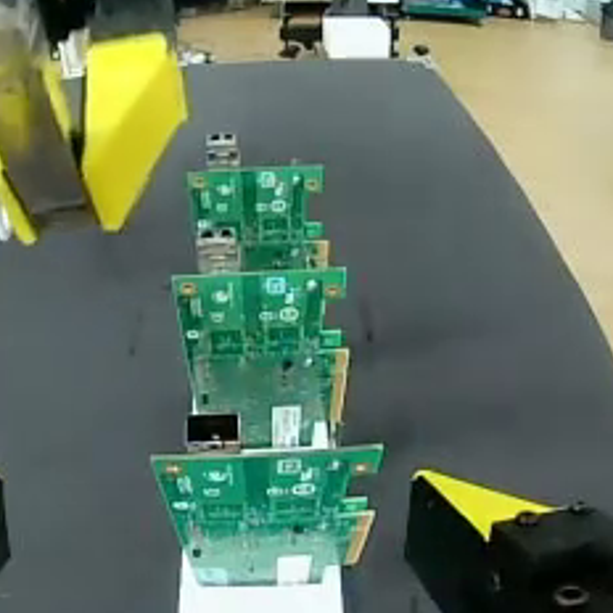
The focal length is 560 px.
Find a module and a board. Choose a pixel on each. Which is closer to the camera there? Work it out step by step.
Module: pixel (265, 516), depth ≈ 17.6 cm
Board: pixel (252, 210), depth ≈ 27.4 cm
Comparison: 17.6 < 27.4
Closer: module
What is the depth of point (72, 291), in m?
0.433
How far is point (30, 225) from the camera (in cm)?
11.0
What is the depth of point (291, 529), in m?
0.183
